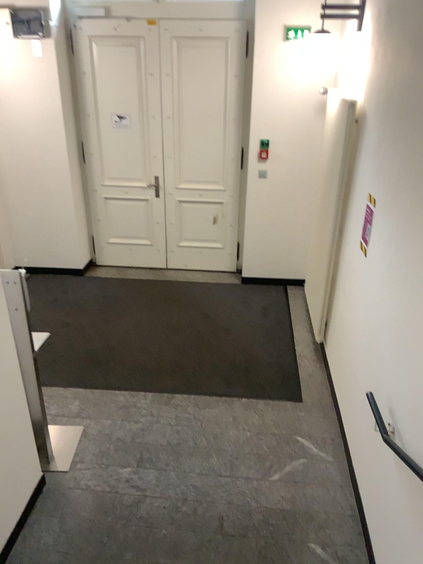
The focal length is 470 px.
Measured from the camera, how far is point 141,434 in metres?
3.33

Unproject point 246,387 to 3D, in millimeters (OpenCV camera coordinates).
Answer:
(295, 914, 3811)

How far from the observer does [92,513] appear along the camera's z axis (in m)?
2.74

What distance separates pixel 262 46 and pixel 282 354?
2.97 meters

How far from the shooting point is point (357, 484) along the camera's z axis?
2838 millimetres

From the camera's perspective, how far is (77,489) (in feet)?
9.49

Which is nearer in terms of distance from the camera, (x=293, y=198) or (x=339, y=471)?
(x=339, y=471)

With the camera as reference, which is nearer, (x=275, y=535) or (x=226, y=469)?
(x=275, y=535)

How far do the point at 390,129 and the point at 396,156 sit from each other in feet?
0.73

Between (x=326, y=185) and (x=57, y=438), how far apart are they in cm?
304

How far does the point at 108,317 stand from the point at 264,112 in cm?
260

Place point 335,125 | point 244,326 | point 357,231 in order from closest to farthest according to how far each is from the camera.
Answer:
point 357,231
point 335,125
point 244,326

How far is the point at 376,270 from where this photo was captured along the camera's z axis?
2.66 meters

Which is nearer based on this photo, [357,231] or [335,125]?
[357,231]

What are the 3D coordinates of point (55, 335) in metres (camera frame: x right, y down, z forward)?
(-1.48, 0.56, 4.45)

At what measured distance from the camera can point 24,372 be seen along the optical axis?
2.43m

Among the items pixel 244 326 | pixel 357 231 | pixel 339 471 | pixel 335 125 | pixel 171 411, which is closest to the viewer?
pixel 339 471

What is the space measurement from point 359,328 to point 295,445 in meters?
0.95

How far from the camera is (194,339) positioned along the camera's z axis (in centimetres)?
445

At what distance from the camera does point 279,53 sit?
4.45m

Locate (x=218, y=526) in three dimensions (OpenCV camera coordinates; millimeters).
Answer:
(43, 1443, 2684)

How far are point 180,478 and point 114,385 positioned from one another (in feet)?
3.59

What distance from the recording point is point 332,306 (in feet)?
12.9
